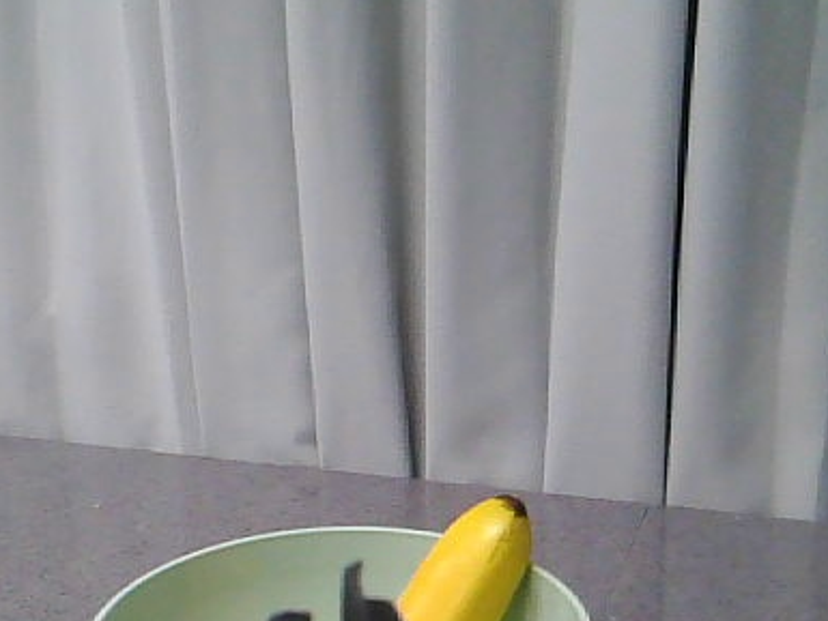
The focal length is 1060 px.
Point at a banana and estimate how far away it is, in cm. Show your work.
Pixel: (459, 594)
Edges: (422, 562), (507, 609)
Size in the image = √((507 − 422)² + (609 − 562)²) = 97 px
True size ≈ 4.1 cm
Depth = focal length × true size ÷ size in the image = 1060 × 4.1 ÷ 97 = 44.8 cm
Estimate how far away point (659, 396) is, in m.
0.784
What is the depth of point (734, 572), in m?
0.685
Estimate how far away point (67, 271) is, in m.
0.976
